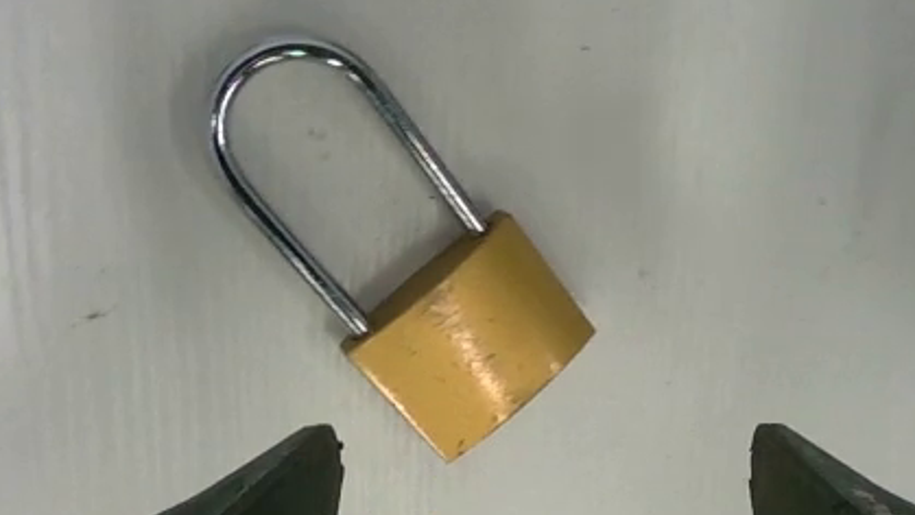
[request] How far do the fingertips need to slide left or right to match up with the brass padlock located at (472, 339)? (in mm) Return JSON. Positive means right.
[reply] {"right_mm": -19}
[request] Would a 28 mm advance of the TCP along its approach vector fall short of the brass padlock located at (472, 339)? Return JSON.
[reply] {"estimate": true}
